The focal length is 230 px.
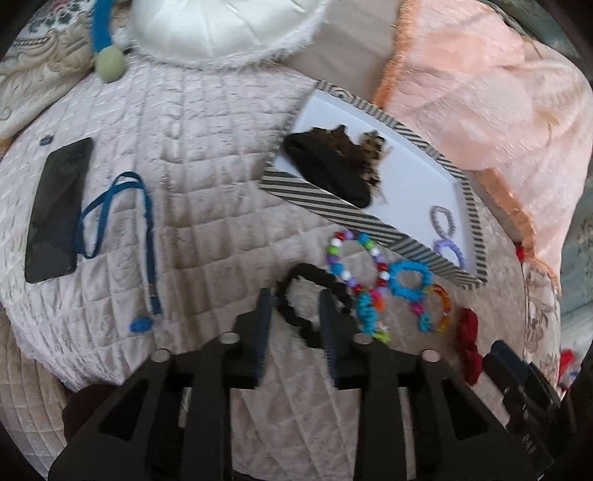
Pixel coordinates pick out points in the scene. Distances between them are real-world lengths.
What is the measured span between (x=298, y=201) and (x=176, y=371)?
0.178 metres

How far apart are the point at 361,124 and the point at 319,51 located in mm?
215

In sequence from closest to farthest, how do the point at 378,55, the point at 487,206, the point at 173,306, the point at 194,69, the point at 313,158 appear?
the point at 173,306, the point at 313,158, the point at 194,69, the point at 378,55, the point at 487,206

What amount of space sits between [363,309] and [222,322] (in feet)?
0.386

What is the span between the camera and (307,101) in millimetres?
258

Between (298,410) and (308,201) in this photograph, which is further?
(308,201)

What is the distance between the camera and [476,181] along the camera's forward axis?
1.290ft

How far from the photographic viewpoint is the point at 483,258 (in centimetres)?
25.5

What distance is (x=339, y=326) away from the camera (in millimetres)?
87

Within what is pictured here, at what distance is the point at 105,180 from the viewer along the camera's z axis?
161mm

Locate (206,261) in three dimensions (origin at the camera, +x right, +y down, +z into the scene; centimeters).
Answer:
(-6.8, 1.5, 16.9)

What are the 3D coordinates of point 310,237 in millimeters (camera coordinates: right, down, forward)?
(15, -4, 210)

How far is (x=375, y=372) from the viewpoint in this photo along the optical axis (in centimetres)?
6.0

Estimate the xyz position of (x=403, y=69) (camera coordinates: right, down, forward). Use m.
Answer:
(0.197, -0.311, 0.288)

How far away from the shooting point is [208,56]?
24.5cm

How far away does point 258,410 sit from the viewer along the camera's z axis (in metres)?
0.135

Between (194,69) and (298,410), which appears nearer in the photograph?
(298,410)

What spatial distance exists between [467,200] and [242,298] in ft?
1.327

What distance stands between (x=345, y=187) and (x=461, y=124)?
1.202 feet

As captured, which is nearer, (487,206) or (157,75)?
(157,75)

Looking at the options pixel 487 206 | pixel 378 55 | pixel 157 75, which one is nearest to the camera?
pixel 157 75

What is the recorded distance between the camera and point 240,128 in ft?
0.791

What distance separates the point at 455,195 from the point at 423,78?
0.231 m
